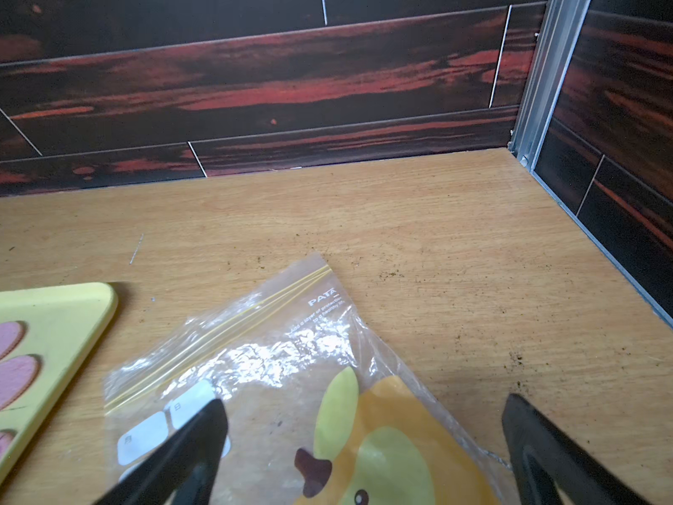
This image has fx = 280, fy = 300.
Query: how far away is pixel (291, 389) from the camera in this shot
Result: 7.6 inches
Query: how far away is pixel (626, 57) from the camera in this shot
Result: 9.8 inches
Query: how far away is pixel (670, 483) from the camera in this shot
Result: 5.0 inches
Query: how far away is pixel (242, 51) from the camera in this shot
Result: 14.0 inches
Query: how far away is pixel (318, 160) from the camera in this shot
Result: 17.6 inches
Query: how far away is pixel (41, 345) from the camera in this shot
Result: 9.9 inches
